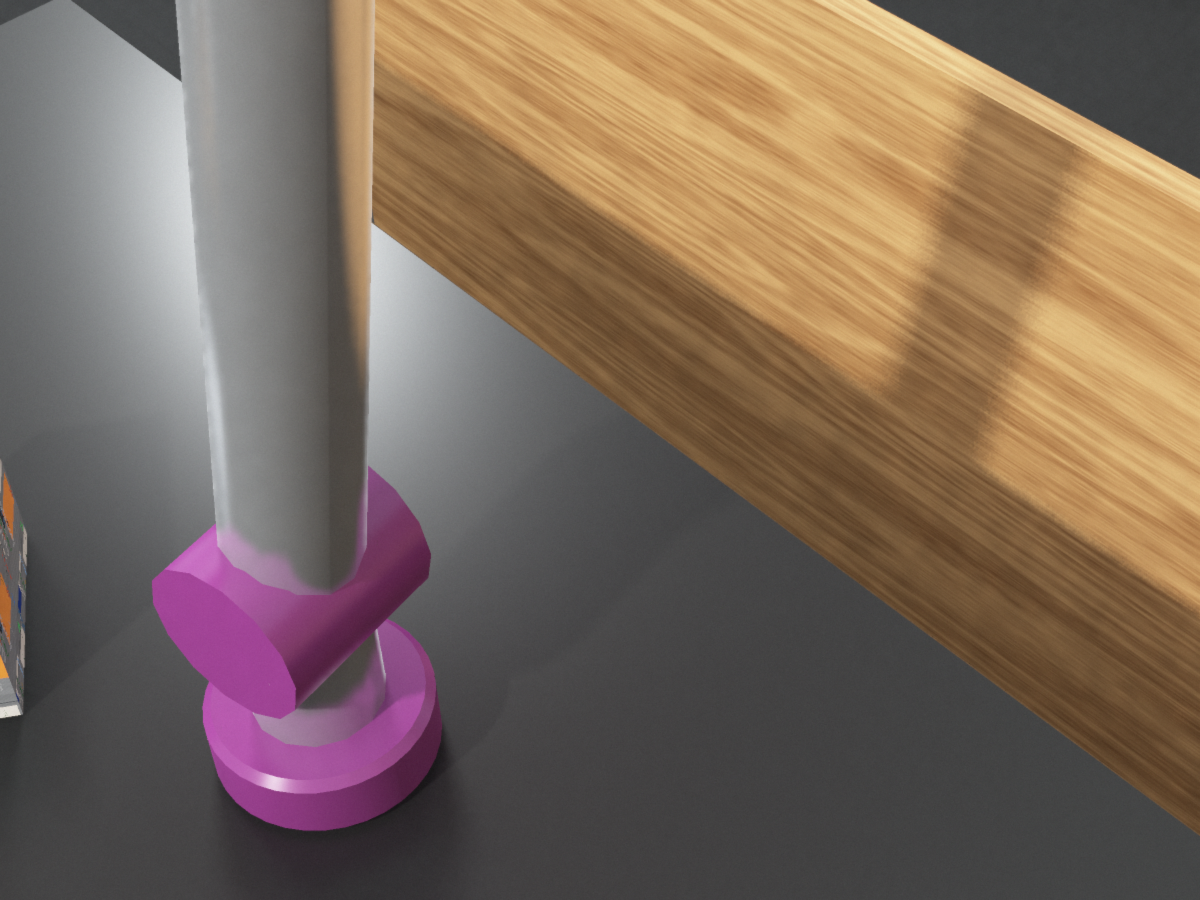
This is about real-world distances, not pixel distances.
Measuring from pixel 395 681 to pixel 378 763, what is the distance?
4.2 centimetres

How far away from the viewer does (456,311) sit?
1.14 meters

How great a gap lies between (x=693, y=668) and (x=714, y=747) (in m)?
0.04

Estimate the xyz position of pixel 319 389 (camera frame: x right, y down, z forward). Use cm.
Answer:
(-9.7, -2.1, 73.4)

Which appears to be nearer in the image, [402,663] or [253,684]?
[253,684]

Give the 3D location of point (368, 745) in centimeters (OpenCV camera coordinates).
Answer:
(-9.7, 12.4, 89.8)

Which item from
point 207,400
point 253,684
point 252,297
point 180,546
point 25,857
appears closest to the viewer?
point 252,297

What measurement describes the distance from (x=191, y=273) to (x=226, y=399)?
446 mm

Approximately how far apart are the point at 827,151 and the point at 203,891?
0.55m

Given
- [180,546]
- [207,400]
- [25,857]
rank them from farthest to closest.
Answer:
[180,546] > [25,857] > [207,400]

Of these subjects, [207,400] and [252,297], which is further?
[207,400]

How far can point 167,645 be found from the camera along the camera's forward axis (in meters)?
0.99

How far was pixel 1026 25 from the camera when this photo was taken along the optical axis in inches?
101.13

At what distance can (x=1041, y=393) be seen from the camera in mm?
1168

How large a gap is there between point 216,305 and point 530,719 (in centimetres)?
30.9

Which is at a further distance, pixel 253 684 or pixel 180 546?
pixel 180 546

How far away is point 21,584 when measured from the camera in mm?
1004

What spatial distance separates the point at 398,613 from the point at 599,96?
1.566ft

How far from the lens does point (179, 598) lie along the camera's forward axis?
842 mm

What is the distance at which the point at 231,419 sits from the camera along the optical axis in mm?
750

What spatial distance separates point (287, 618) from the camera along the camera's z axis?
821 millimetres

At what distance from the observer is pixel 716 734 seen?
3.076 feet

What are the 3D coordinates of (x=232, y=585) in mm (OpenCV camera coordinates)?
(-141, 52, 816)
